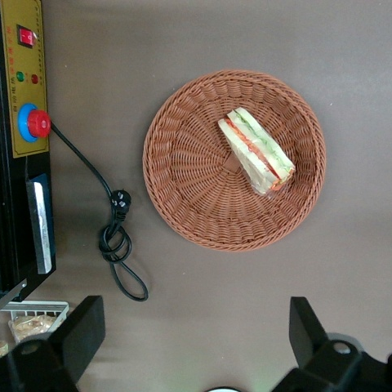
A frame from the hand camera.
I'd like the distance from the camera to the spot at x=272, y=208. Answer in meters. Return JSON.
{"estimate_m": 0.553}
Does the spot at x=307, y=147 sit beyond the 0.9 m mark from the camera? Return JSON.
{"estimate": false}
How far is the sandwich located at x=257, y=151 from me, looking through this camera (meters)? Return JSON.
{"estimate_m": 0.454}
